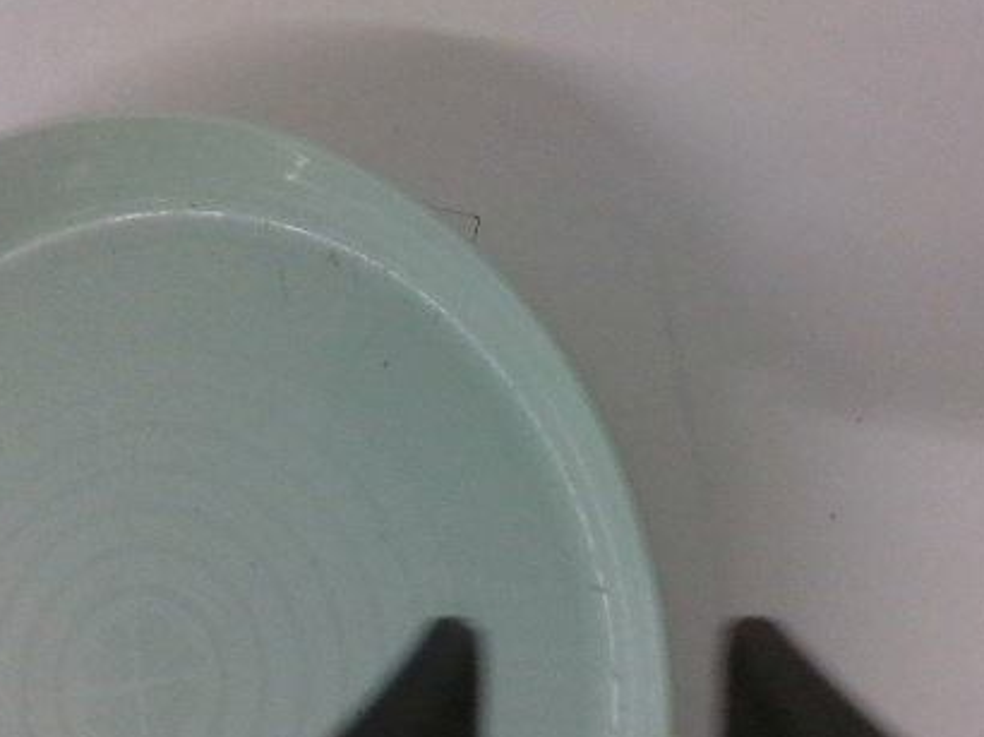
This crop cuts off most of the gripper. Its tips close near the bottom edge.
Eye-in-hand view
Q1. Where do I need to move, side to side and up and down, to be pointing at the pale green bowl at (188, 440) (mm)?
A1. 67 mm to the left and 2 mm up, then it's aligned.

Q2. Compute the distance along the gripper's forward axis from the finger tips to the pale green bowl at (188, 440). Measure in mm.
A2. Close to 73 mm.

